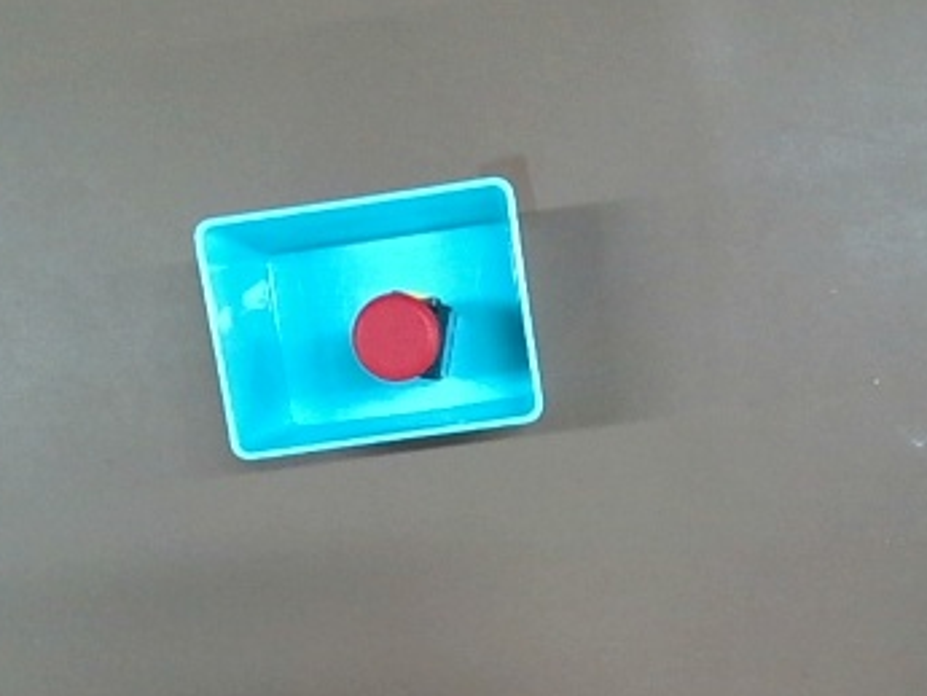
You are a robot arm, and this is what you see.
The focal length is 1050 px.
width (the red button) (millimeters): 39
